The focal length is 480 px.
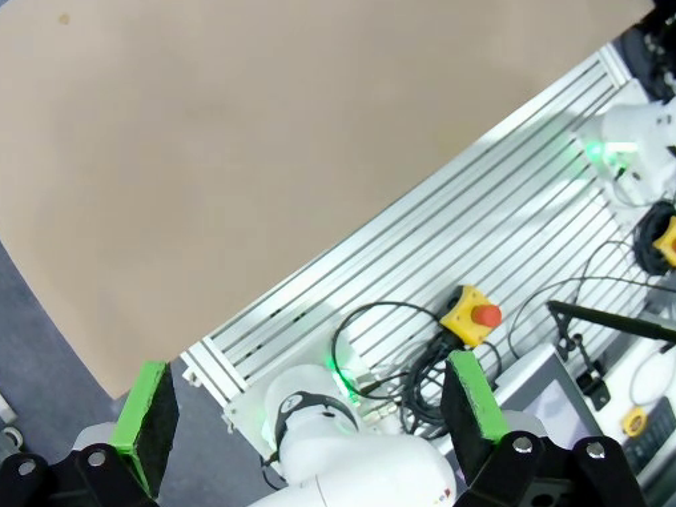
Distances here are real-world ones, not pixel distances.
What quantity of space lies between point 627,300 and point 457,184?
1.581 ft

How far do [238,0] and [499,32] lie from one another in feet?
1.307

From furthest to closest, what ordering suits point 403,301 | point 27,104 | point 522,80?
point 403,301 > point 522,80 > point 27,104

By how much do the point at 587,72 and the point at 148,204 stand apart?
33.98 inches

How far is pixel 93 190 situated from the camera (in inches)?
23.43

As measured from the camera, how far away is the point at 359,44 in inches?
25.17

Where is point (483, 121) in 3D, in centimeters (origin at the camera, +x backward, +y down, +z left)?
(-67.8, -19.3, -21.8)

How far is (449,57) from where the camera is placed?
66.2cm

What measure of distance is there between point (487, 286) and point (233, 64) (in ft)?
1.876

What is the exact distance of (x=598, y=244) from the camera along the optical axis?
2.916 ft

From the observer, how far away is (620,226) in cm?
89.5

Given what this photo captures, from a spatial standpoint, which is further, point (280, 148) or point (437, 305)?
point (437, 305)

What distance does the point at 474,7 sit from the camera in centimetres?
66.3

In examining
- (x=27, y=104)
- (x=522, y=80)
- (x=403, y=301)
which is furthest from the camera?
(x=403, y=301)

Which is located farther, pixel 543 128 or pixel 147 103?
pixel 543 128

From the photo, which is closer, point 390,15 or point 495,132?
point 390,15

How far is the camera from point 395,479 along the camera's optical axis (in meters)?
0.428

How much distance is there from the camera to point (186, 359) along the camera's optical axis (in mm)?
772

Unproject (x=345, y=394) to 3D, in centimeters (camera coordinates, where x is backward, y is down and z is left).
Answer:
(-75.0, 22.5, -1.3)

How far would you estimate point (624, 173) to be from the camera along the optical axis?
836 millimetres

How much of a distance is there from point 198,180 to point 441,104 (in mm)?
357

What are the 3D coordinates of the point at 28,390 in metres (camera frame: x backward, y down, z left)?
(-1.416, 0.496, 1.082)

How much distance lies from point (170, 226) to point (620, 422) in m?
0.968
